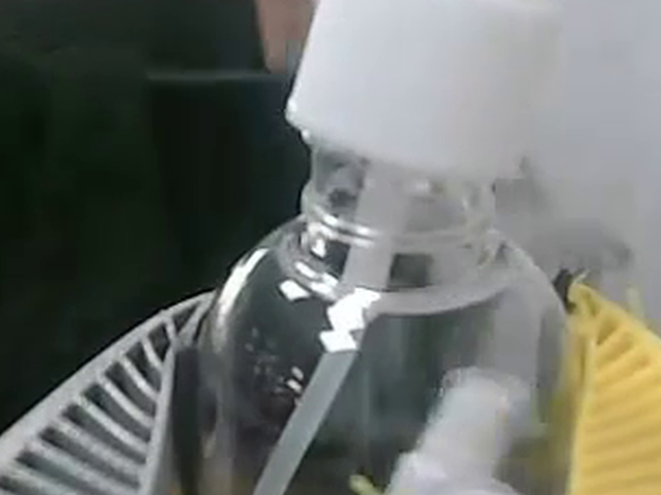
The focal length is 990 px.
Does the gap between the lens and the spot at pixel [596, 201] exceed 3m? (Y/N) N
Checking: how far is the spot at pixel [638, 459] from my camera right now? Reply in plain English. From the lens, the spot at pixel [638, 459] is about 0.098m away.
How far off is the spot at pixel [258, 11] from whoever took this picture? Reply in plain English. The spot at pixel [258, 11] lies at roughly 0.766m from the camera.
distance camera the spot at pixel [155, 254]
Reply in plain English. The camera sees the spot at pixel [155, 254] at a depth of 0.596m.
